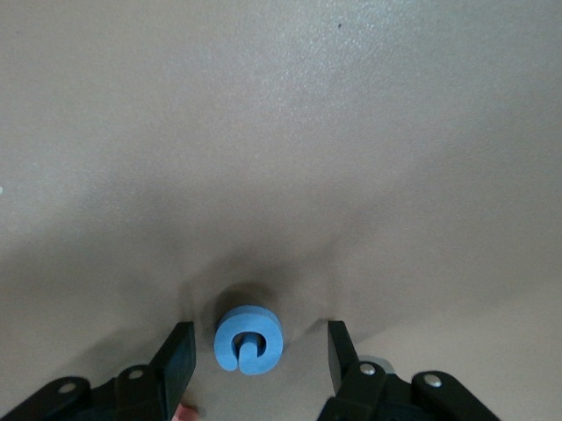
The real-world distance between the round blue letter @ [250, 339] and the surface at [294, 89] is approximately 110 millimeters.
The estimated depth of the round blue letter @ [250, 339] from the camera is 153 millimeters.
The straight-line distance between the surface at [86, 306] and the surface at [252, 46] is 135 millimeters.
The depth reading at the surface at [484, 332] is 164 millimeters.
